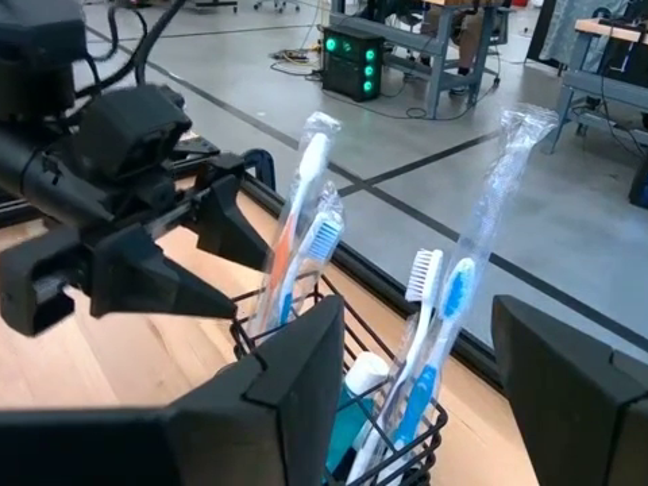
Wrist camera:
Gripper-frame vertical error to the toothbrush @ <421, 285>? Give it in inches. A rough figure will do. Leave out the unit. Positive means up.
-2
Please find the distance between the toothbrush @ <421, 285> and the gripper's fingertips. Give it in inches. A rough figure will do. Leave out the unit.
5
